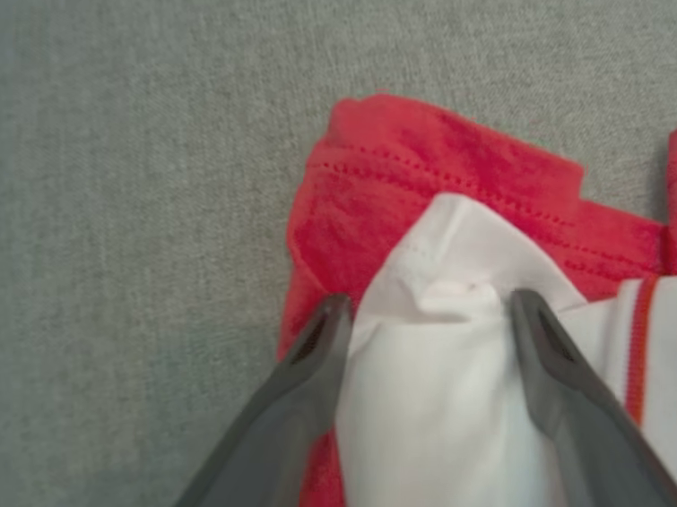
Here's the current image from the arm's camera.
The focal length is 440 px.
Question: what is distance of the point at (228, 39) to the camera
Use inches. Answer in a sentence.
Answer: The camera sees the point at (228, 39) at a depth of 4.6 inches.

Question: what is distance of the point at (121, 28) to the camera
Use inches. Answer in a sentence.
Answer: The camera sees the point at (121, 28) at a depth of 4.8 inches.

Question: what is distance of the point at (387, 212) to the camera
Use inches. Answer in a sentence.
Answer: The camera sees the point at (387, 212) at a depth of 3.8 inches.

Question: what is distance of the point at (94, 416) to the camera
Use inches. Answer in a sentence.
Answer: The camera sees the point at (94, 416) at a depth of 4.1 inches.

